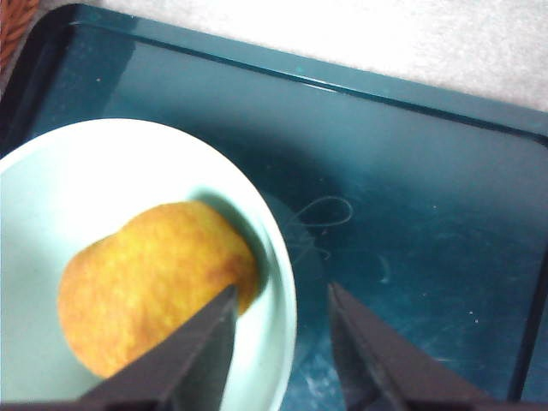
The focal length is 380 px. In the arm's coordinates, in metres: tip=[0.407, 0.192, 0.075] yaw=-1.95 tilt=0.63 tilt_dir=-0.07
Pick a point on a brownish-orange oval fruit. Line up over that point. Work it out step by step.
Brownish-orange oval fruit: at (139, 282)
Where the gripper would land: (284, 297)
Offset right in the image ≈ -0.040 m
Offset up in the image ≈ 0.004 m
Image right, in the arm's axes = (cos(yaw), sin(yaw)) = (cos(-1.95), sin(-1.95)) = (-0.370, -0.929)
Image up, in the arm's axes = (-sin(yaw), cos(yaw)) = (0.929, -0.370)
Move = offset right · image right + offset up · image up = -0.040 · (-0.370, -0.929) + 0.004 · (0.929, -0.370) = (0.019, 0.036) m
Target = tip + move = (0.407, 0.192) + (0.019, 0.036) = (0.426, 0.228) m
Length of the move = √(0.019² + 0.036²) = 0.041 m
Lined up before moving (within 0.02 m)? 0.041 ≥ 0.02, so no
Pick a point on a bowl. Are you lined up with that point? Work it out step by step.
Bowl: at (86, 175)
Where the gripper would land: (284, 297)
Offset right in the image ≈ -0.069 m
Offset up in the image ≈ 0.041 m
Image right, in the arm's axes = (cos(yaw), sin(yaw)) = (cos(-1.95), sin(-1.95)) = (-0.370, -0.929)
Image up, in the arm's axes = (-sin(yaw), cos(yaw)) = (0.929, -0.370)
Move = offset right · image right + offset up · image up = -0.069 · (-0.370, -0.929) + 0.041 · (0.929, -0.370) = (0.064, 0.049) m
Target = tip + move = (0.407, 0.192) + (0.064, 0.049) = (0.471, 0.241) m
Length of the move = √(0.064² + 0.049²) = 0.081 m
Lined up (within 0.02 m)? 0.081 ≥ 0.02, so no
